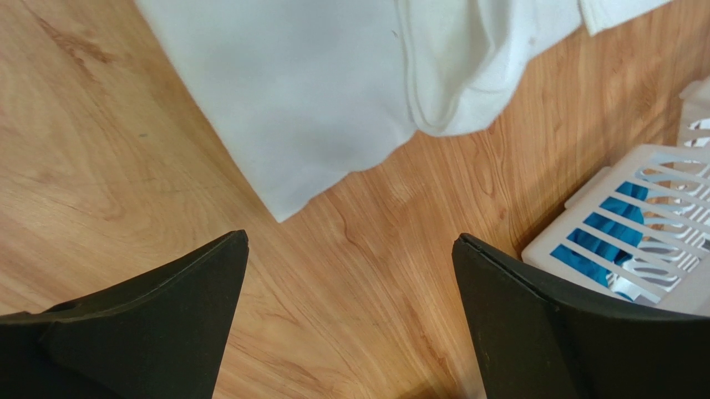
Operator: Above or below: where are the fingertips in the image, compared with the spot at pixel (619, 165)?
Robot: below
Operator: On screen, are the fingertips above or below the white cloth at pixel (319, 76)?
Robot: below
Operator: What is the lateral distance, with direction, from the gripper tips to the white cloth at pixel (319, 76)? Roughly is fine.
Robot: left: 13 millimeters
